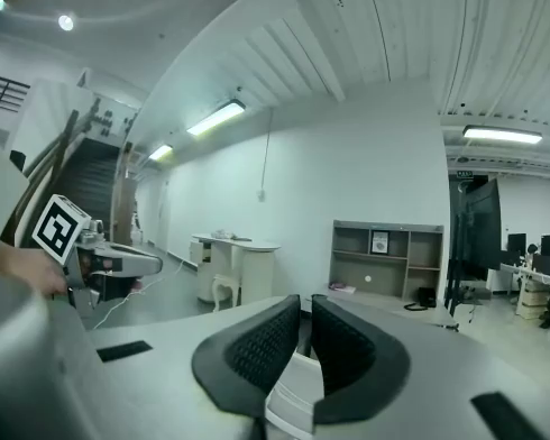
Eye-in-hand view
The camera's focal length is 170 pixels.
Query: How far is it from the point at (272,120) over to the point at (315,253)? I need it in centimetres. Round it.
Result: Straight line: 190 centimetres.
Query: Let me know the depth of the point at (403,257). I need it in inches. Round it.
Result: That's 42 inches.
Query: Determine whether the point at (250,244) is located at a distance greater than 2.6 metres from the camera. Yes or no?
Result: No.
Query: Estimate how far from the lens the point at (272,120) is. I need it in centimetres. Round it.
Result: 220 centimetres or so.
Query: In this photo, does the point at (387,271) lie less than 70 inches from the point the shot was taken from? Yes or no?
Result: Yes.
